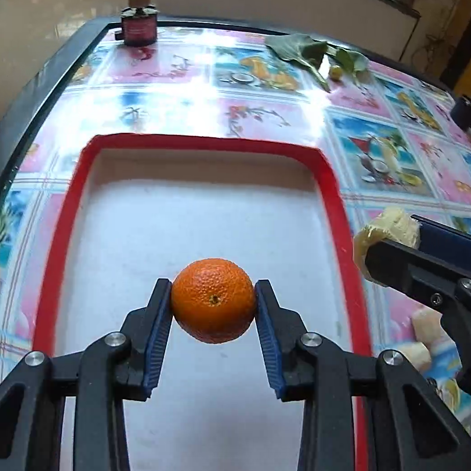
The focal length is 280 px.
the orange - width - 3 centimeters.
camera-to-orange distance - 10 centimeters.
